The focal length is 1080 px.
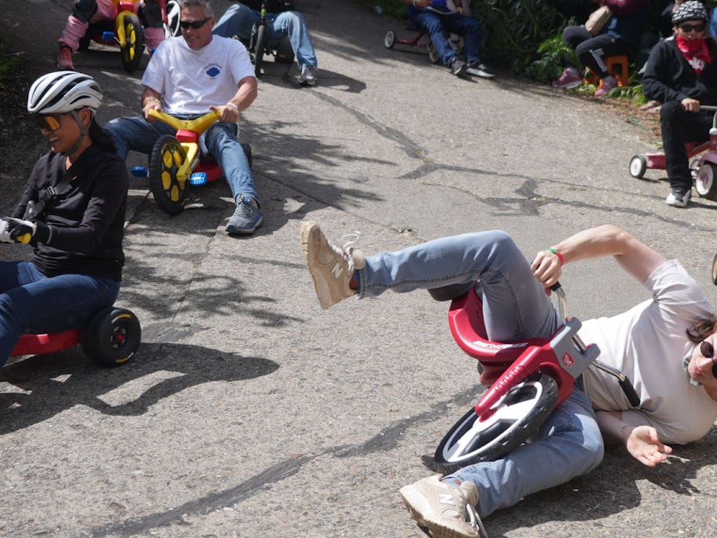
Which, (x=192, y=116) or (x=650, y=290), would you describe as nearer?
(x=650, y=290)

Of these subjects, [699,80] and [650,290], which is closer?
[650,290]

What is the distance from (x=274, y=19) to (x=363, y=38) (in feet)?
7.55

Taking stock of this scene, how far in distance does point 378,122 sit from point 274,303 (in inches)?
163

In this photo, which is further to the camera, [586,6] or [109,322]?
[586,6]

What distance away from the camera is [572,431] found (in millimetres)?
3848

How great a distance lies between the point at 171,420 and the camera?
434 centimetres

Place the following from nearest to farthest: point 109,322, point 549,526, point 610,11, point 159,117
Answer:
point 549,526 < point 109,322 < point 159,117 < point 610,11

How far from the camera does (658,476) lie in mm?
4058

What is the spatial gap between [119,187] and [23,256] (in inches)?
66.1

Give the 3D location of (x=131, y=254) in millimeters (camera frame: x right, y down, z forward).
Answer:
(-1295, -84, 6216)

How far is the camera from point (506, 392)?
3.85 meters

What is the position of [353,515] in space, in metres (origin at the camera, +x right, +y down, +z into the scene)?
(-0.02, 0.84, 3.71)

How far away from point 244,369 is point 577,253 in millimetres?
1684

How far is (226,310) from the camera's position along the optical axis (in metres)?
5.55

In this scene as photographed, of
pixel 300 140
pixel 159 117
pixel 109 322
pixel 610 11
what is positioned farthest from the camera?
pixel 610 11

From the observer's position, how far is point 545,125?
9860 millimetres

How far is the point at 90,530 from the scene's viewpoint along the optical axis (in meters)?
3.54

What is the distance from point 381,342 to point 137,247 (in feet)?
6.11

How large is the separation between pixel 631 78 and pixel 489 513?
850 cm

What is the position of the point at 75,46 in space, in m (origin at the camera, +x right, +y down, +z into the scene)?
(-2.52, -1.98, 9.67)

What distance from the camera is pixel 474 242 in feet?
12.7

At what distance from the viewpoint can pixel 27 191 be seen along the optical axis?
475cm
